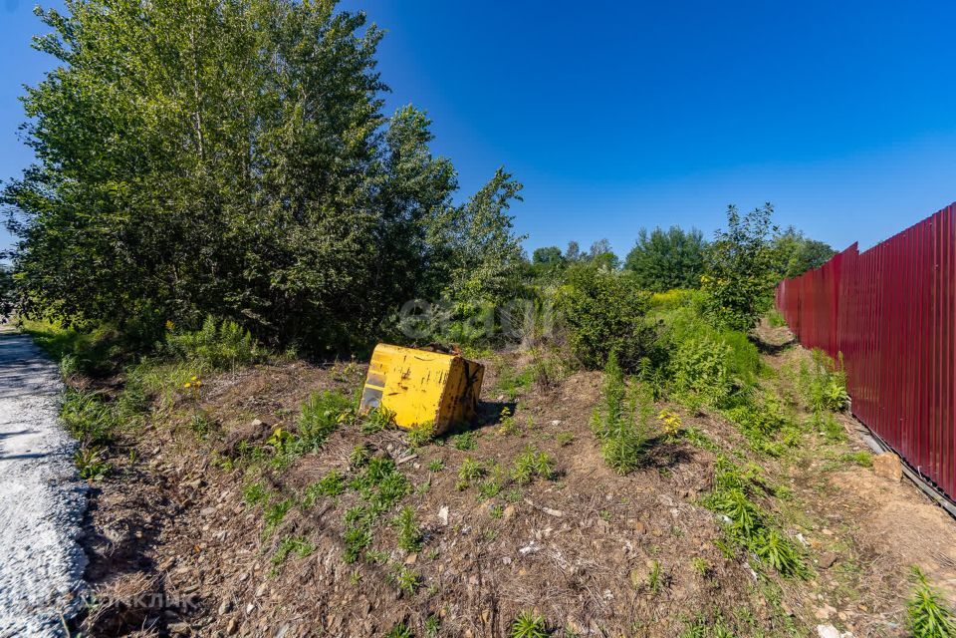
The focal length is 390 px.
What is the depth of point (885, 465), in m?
3.561
